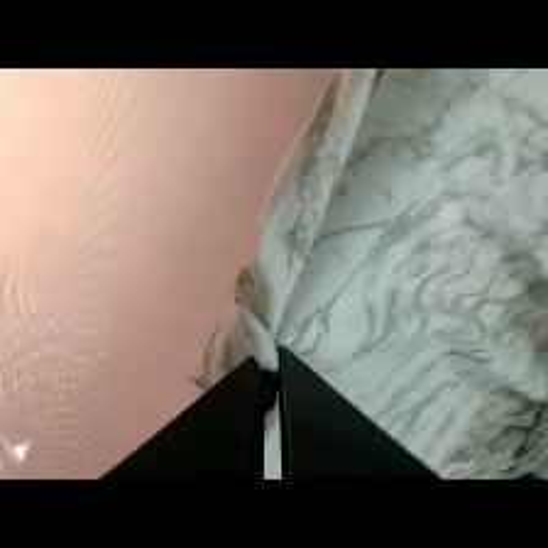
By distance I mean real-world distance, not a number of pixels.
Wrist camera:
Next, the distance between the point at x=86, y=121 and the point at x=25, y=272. 0.048 metres
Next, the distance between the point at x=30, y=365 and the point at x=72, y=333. 0.016 metres
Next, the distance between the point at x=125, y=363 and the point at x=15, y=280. 0.053 metres
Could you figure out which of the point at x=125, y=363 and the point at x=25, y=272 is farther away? the point at x=125, y=363
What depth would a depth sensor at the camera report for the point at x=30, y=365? 0.186 metres
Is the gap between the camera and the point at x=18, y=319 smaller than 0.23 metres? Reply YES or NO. YES
